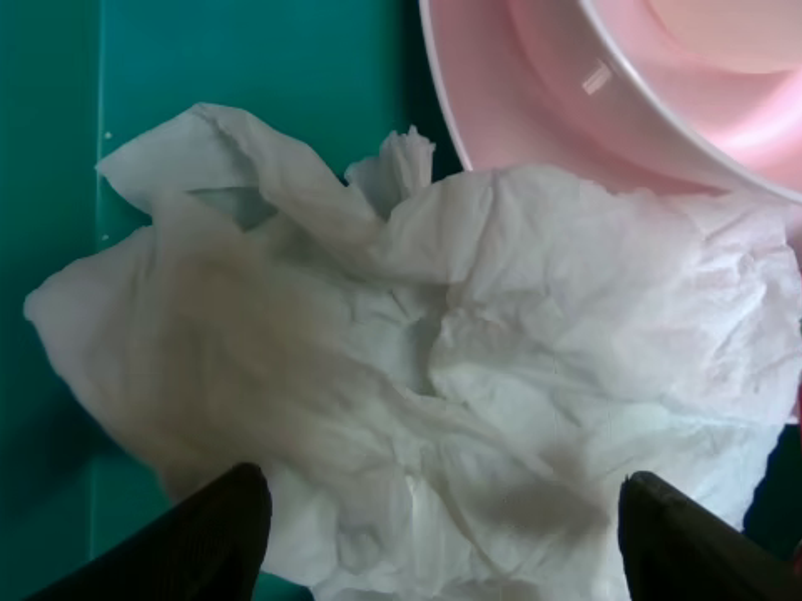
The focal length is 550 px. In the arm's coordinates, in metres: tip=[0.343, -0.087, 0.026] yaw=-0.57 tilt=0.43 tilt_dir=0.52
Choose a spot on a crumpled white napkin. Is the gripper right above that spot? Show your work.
Crumpled white napkin: pixel (431, 361)
Where the gripper would land: (436, 480)
Error right in the picture ≈ -0.002 m
Error up in the picture ≈ 0.023 m
Picture right, in the arm's axes = (cos(yaw), sin(yaw)) = (cos(-0.57), sin(-0.57)) = (0.842, -0.540)
Picture up, in the arm's axes = (-sin(yaw), cos(yaw)) = (0.540, 0.842)
Move = error right * picture right + error up * picture up = -0.002 * (0.842, -0.540) + 0.023 * (0.540, 0.842) = (0.011, 0.020) m
Goal = tip + move = (0.343, -0.087) + (0.011, 0.020) = (0.354, -0.067) m
Distance to move = sqrt(0.011^2 + 0.020^2) = 0.023 m
Lined up (within 0.02 m)? 0.023 >= 0.02, so no
